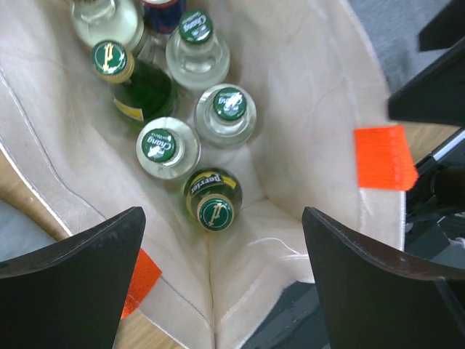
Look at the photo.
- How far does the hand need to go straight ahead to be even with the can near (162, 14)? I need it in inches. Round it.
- 9 inches.
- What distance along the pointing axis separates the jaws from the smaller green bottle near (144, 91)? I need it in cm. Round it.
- 14 centimeters.
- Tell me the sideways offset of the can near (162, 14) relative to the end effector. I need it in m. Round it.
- Left 0.06 meters.
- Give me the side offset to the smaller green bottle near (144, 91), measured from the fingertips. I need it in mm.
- Left 75 millimeters.
